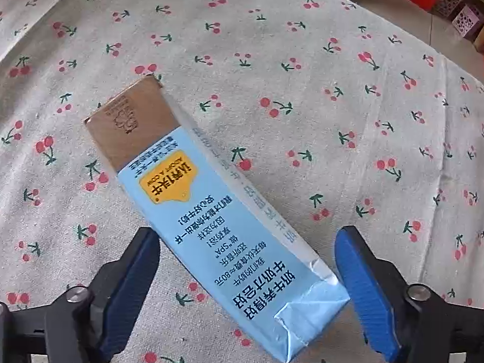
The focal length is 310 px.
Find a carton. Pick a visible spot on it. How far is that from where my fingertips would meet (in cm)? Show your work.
Where the fingertips would meet: pixel (251, 237), depth ≈ 12.9 cm
Carton: pixel (250, 260), depth ≈ 9.8 cm
Forward = object depth − fingertip depth = 9.8 − 12.9 = -3.1 cm
Right of the fingertips ≈ 0.0 cm
Down from the fingertips ≈ -0.1 cm
Total distance = √(forward² + right² + down²) = √((-3.1)² + 0.0² + (-0.1)²) = 3.1 cm
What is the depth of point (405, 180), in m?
0.18
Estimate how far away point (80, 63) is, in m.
0.17
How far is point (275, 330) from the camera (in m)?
0.09
